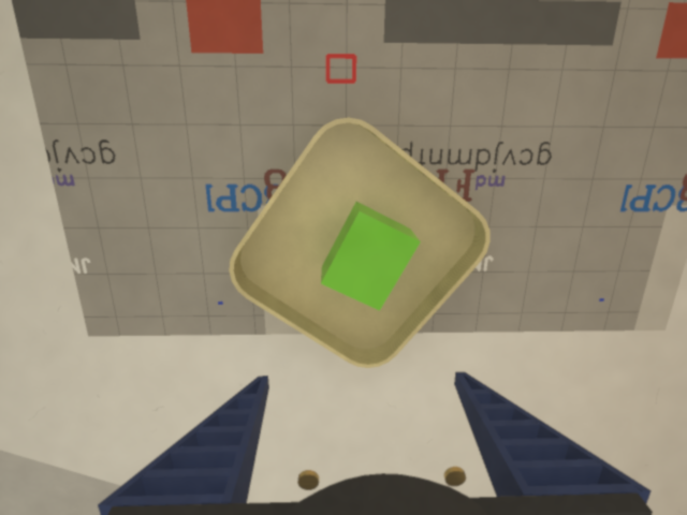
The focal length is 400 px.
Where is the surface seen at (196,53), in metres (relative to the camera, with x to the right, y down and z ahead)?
(-0.088, -0.123, 0.239)

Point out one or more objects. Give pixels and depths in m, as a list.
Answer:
- block [368,256]: 0.246 m
- tray [317,223]: 0.272 m

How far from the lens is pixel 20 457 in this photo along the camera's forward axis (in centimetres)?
140.0

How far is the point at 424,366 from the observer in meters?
0.316

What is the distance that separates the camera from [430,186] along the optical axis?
0.266 metres

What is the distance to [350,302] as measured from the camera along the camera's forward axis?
292 millimetres

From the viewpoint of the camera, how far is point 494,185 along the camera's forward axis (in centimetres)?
27.0

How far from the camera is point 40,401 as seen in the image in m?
0.315

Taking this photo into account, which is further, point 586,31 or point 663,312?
point 663,312

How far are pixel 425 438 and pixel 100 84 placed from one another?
0.354 m

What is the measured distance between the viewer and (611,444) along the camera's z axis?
0.348 meters

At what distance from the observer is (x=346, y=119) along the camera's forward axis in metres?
0.232

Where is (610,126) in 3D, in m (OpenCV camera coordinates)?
(0.175, -0.086, 0.260)

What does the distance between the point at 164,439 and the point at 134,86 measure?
0.272 m

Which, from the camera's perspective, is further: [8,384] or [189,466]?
[8,384]

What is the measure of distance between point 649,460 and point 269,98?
0.440 metres

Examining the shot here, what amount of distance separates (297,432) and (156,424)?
0.116 m

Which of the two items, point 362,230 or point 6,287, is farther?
point 6,287
